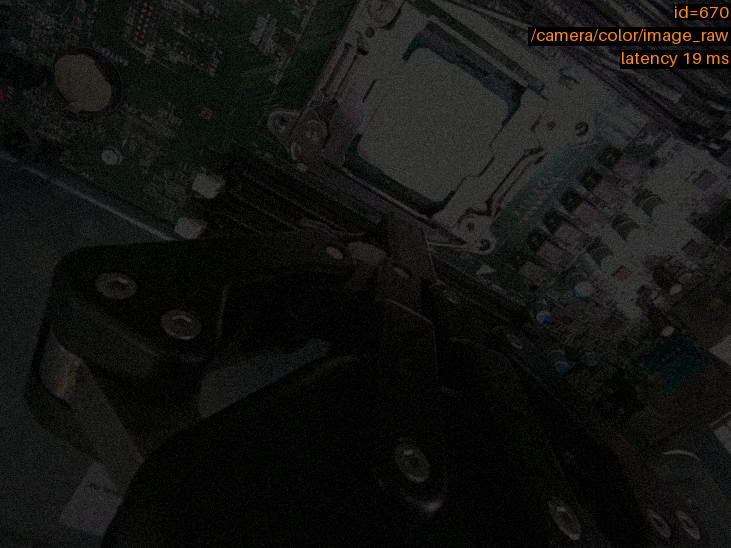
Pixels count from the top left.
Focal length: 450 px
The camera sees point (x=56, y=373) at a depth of 3.0 in.
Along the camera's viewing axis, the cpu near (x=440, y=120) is 6.2 in out.
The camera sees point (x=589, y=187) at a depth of 6.7 in.
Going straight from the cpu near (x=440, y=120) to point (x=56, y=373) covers 5.2 in.
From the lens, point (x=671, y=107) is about 6.1 in away.
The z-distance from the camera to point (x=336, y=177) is 7.0 in.
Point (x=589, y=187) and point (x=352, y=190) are 3.6 in apart.
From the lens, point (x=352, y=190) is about 7.1 in away.
